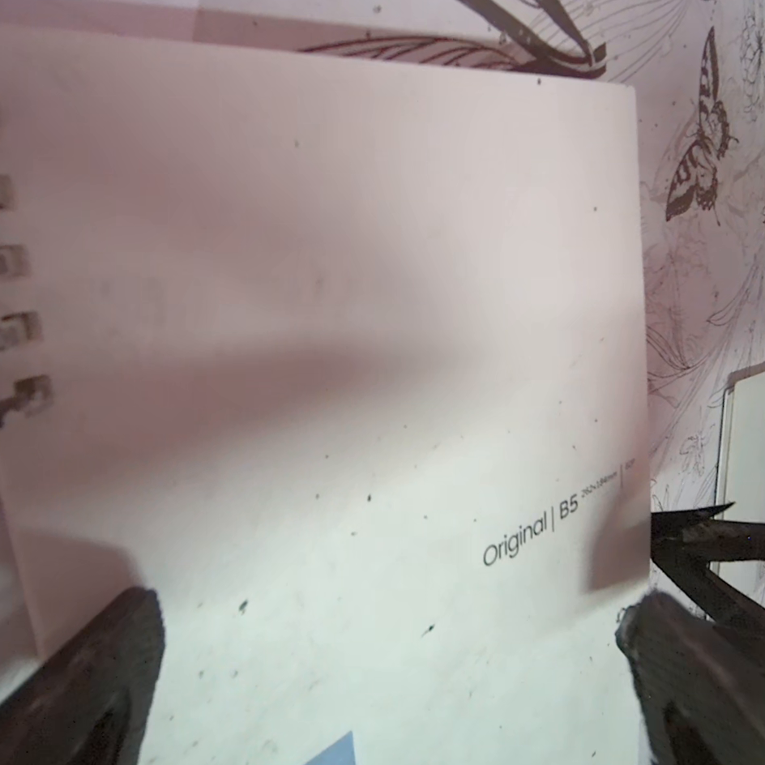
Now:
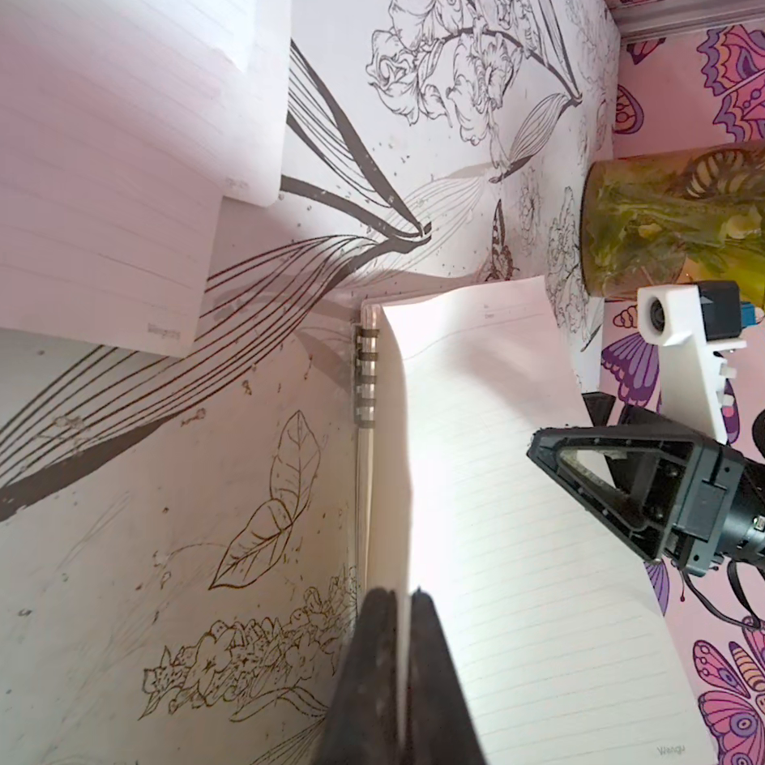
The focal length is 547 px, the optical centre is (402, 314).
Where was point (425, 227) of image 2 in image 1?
[596, 50]
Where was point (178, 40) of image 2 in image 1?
out of view
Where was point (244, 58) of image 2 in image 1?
out of view
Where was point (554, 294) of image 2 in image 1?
out of view
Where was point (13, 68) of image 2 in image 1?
out of view
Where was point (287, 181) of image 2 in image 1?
out of view
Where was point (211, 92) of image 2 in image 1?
out of view
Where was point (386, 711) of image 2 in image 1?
on the gripper
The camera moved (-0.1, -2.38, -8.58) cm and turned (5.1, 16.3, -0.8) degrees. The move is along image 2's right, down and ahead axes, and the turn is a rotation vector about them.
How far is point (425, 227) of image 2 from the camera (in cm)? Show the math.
Match in image 1: (596, 50)
Lens distortion: small, but non-square pixels can throw off triangulation
Estimated depth ≈ 29.7 cm
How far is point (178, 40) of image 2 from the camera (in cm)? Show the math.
Match in image 1: out of view, so can't triangulate
Estimated depth ≈ 16.3 cm
